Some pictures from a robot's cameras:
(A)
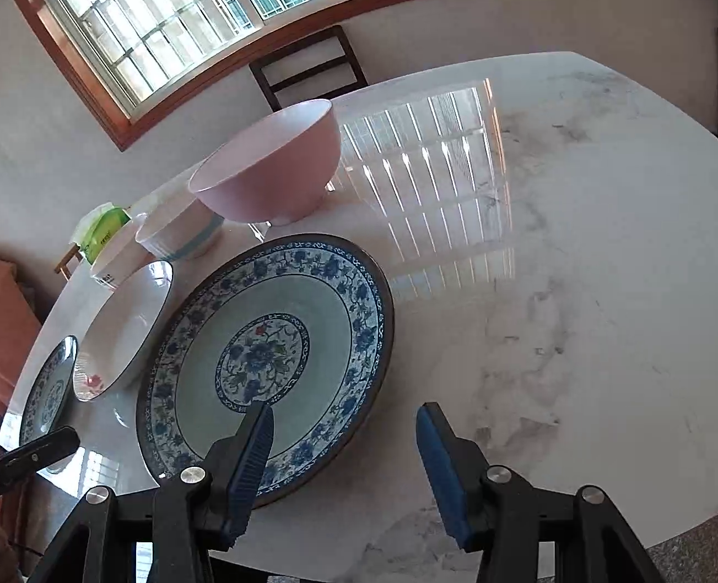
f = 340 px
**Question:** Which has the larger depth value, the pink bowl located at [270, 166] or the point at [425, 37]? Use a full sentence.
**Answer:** As for the pink bowl located at [270, 166] and the point at [425, 37], the farther away is the point at [425, 37].

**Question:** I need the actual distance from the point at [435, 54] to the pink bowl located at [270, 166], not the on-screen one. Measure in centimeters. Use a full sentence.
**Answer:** The real-world distance between the point at [435, 54] and the pink bowl located at [270, 166] is approximately 106.9 centimeters.

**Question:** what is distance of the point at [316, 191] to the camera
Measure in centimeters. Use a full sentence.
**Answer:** The estimated depth of the point at [316, 191] from the camera is 25.8 centimeters.

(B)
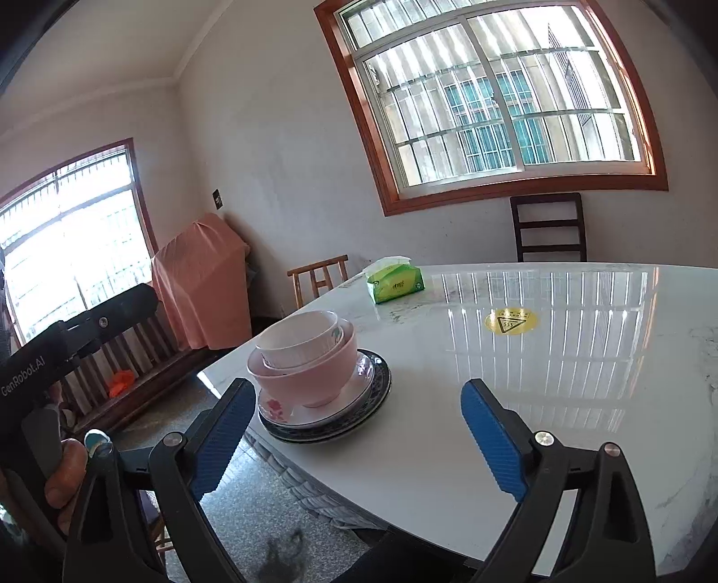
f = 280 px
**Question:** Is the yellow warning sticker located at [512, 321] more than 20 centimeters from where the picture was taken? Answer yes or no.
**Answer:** Yes.

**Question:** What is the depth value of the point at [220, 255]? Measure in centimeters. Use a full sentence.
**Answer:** The range from the camera to the point at [220, 255] is 214.9 centimeters.

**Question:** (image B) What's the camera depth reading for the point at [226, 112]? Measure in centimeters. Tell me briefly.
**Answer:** The point at [226, 112] is at a depth of 184.9 centimeters.

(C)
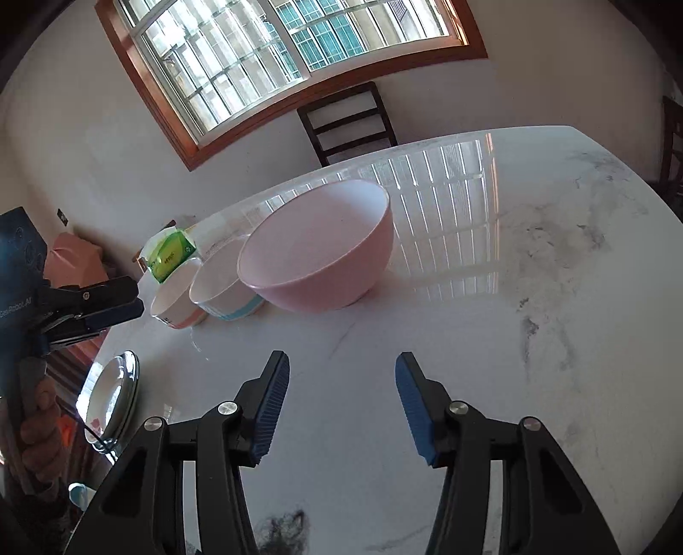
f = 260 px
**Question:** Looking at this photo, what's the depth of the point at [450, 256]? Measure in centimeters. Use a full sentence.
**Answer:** From the viewpoint of this photo, the point at [450, 256] is 24.5 centimeters away.

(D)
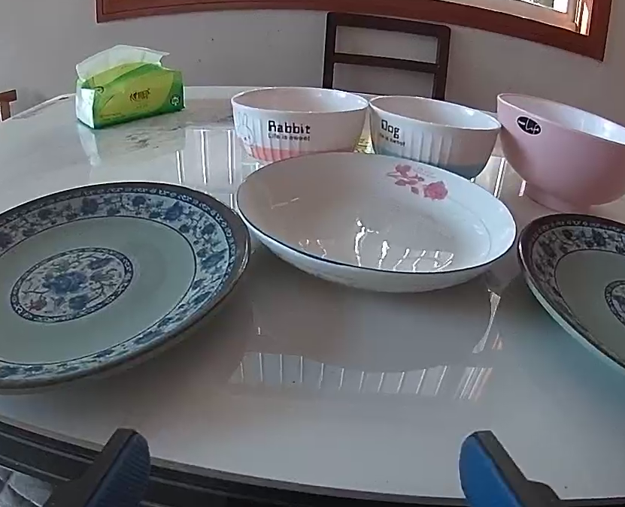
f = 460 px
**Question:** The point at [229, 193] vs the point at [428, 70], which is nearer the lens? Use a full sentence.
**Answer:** Between the point at [229, 193] and the point at [428, 70], the one more in the foreground is the point at [229, 193].

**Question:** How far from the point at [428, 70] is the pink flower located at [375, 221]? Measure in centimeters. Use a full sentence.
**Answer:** The straight-line distance between the pink flower located at [375, 221] and the point at [428, 70] is 106.6 centimeters.

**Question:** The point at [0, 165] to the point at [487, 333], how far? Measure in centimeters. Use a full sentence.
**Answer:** The point at [0, 165] and the point at [487, 333] sit about 51.7 centimeters from each other.

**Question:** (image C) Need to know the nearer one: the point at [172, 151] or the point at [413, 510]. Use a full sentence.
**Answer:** Comparing how far the point at [172, 151] and the point at [413, 510] are from the camera, the nearer is the point at [413, 510].

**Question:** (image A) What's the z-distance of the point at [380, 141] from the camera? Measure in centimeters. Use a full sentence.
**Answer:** The point at [380, 141] lies at roughly 36.1 centimeters from the camera.

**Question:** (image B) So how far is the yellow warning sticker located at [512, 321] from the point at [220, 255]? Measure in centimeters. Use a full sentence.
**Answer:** The estimated distance from the point at [220, 255] to the yellow warning sticker located at [512, 321] is 229.3 centimeters.

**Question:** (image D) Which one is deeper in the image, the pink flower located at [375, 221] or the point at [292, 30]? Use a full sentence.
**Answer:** Of the point at [292, 30] and the pink flower located at [375, 221], the more remote from the camera is the point at [292, 30].

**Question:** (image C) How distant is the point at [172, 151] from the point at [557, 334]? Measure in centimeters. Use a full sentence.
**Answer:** From the point at [557, 334] to the point at [172, 151] it is 163.0 centimeters.

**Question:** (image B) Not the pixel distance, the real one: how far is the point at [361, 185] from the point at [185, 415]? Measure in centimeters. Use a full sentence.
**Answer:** The Euclidean distance from the point at [361, 185] to the point at [185, 415] measures 192.1 centimeters.

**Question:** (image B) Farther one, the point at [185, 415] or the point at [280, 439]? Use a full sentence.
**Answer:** Of the point at [185, 415] and the point at [280, 439], the more distant from the viewpoint is the point at [185, 415].

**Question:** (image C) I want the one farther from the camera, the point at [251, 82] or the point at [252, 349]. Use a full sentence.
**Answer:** When the point at [251, 82] and the point at [252, 349] are compared by camera distance, the farther is the point at [251, 82].

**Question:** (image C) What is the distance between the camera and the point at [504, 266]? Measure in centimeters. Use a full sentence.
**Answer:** In camera coordinates, the point at [504, 266] has a depth of 20.9 centimeters.

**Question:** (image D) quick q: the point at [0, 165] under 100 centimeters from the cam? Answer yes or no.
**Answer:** Yes.

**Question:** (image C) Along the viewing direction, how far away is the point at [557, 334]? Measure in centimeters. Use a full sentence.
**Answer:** From the lens, the point at [557, 334] is about 14.8 centimeters away.

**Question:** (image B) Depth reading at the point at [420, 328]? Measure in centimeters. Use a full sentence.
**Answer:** The camera is separated from the point at [420, 328] by 51.5 centimeters.

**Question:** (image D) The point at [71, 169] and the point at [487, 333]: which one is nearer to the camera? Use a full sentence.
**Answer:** Comparing the point at [71, 169] and the point at [487, 333], the smaller distance from the camera belongs to the point at [487, 333].

